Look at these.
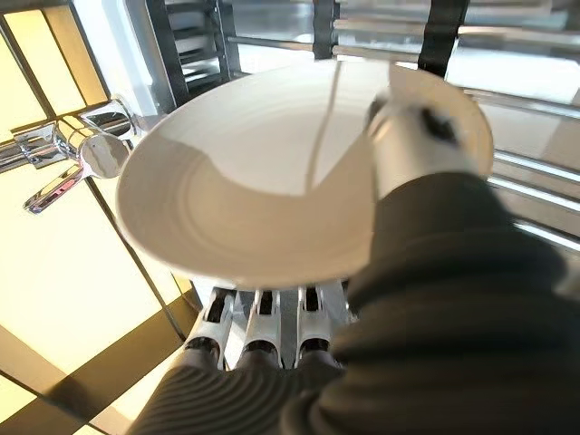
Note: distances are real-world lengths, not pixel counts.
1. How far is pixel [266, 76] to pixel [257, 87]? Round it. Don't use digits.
one centimetre
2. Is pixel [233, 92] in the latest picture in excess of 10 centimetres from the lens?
yes
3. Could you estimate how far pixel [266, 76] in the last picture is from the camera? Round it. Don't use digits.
nineteen centimetres
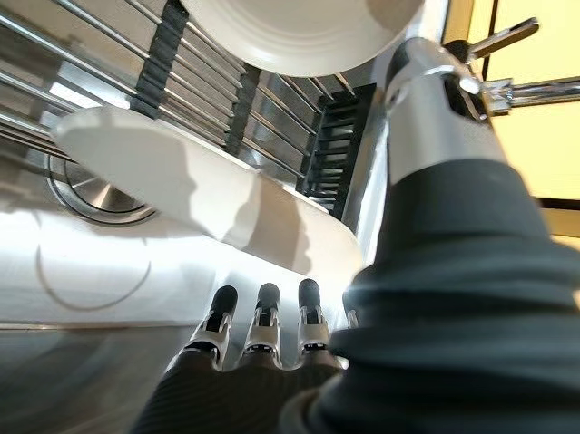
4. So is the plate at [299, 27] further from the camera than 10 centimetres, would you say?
yes
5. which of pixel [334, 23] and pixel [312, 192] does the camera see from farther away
pixel [312, 192]
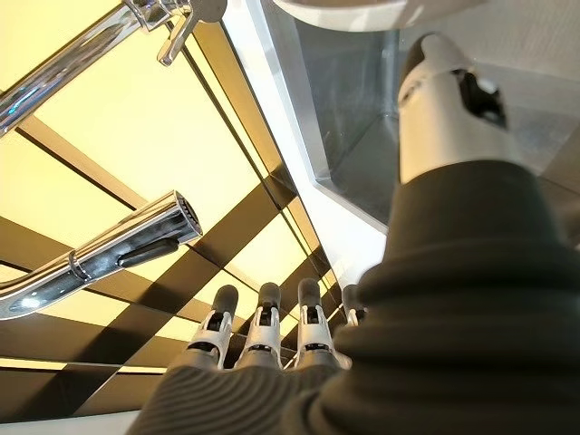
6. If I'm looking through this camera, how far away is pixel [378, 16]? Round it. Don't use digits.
eleven centimetres
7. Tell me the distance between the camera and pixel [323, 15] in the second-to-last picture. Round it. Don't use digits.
twenty-three centimetres
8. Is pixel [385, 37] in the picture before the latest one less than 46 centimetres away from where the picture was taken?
yes
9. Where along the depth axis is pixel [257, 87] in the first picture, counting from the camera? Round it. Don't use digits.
nineteen centimetres
